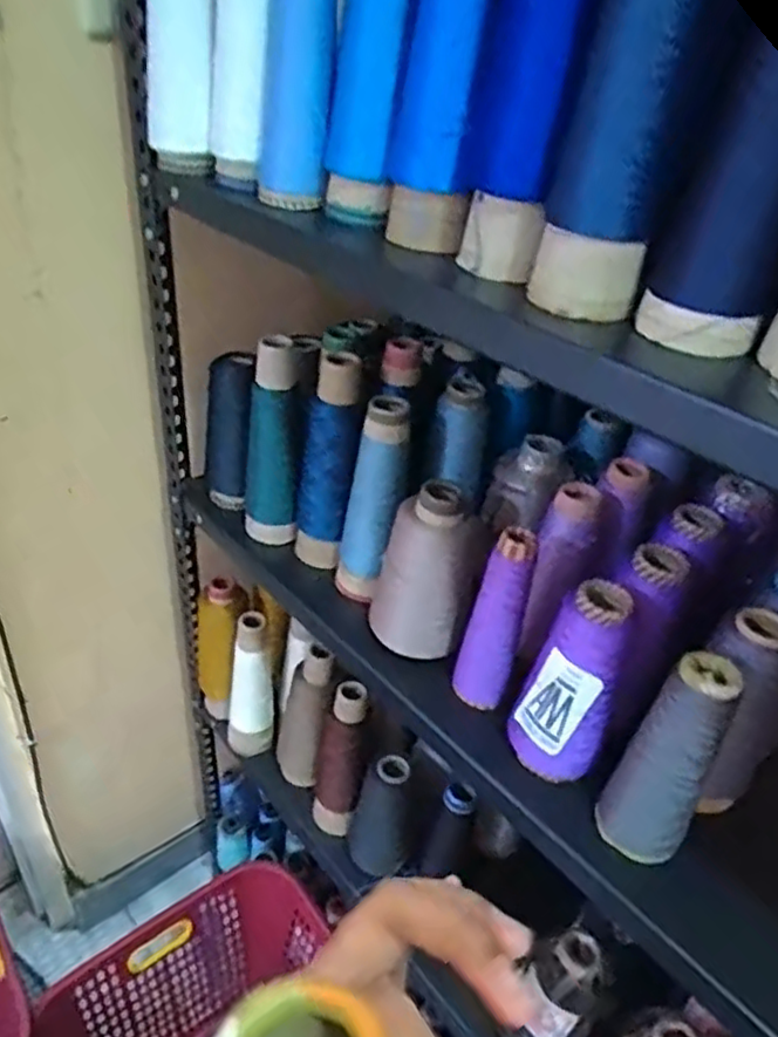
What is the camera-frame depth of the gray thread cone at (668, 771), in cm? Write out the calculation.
Edges: (713, 653), (626, 858)
Physical size parallel to the image plane ≈ 16.0 cm
Apparent size = √((713 - 626)² + (858 - 653)²) = 223 px
Focal length ≈ 770 px
Depth = focal length × physical size / apparent size = 770 × 16.0 / 223 = 55.2 cm
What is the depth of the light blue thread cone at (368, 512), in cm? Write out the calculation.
Edges: (395, 396), (354, 601)
Physical size parallel to the image plane ≈ 20.2 cm
Apparent size = √((395 - 354)² + (601 - 396)²) = 209 px
Depth = focal length × physical size / apparent size = 770 × 20.2 / 209 = 74.4 cm
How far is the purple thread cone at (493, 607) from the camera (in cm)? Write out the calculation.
Edges: (522, 527), (472, 708)
Physical size parallel to the image plane ≈ 15.9 cm
Apparent size = √((522 - 472)² + (708 - 527)²) = 188 px
Depth = focal length × physical size / apparent size = 770 × 15.9 / 188 = 65.1 cm
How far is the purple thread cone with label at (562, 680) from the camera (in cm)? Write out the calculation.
Edges: (624, 588), (535, 775)
Physical size parallel to the image plane ≈ 16.2 cm
Apparent size = √((624 - 535)² + (775 - 588)²) = 207 px
Depth = focal length × physical size / apparent size = 770 × 16.2 / 207 = 60.3 cm
